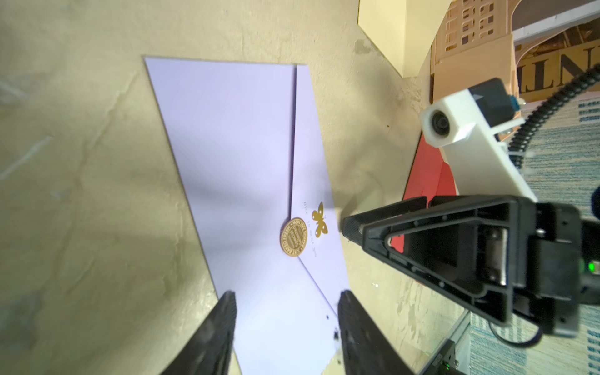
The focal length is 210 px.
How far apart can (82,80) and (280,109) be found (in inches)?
3.83

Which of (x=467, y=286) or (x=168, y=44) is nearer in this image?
(x=168, y=44)

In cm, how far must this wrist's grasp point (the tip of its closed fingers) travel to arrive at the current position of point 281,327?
6.5

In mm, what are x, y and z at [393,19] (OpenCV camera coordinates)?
(130, -189, 260)

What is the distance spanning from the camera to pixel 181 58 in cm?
10.4

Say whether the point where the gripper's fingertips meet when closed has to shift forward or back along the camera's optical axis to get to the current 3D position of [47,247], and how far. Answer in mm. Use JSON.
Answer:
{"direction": "back", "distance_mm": 20}

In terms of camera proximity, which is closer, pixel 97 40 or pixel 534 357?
pixel 97 40

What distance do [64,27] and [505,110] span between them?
0.243 meters

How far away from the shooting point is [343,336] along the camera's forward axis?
0.091 m

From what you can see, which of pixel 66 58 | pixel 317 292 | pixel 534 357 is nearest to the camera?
pixel 66 58

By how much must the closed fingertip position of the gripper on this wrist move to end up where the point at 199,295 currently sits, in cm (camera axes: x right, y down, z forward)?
(-4.7, 0.5, 1.4)

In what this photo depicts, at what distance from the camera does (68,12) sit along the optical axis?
0.079m

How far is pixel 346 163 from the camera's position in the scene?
19.4 centimetres

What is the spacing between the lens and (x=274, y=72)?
14.1 centimetres

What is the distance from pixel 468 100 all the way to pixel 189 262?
0.663 feet

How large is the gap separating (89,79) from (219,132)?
0.176 ft

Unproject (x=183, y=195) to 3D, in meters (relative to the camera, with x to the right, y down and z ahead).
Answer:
(-0.053, 0.006, 0.105)

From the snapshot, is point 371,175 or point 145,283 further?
point 371,175

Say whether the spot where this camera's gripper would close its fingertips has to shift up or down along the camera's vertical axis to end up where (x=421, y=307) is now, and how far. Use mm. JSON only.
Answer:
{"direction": "down", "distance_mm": 125}

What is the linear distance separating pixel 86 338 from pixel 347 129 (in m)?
0.202

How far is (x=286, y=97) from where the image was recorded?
5.81 inches

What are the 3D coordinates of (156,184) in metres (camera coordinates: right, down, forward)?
(-0.062, 0.001, 0.097)

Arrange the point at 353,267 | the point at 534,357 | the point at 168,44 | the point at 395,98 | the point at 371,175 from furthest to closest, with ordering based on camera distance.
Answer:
the point at 534,357 > the point at 395,98 > the point at 371,175 > the point at 353,267 > the point at 168,44

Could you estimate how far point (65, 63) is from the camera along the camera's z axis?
0.078 metres

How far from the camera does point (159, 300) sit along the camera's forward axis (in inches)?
3.83

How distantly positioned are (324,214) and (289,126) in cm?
7.3

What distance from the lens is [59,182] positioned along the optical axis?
77 mm
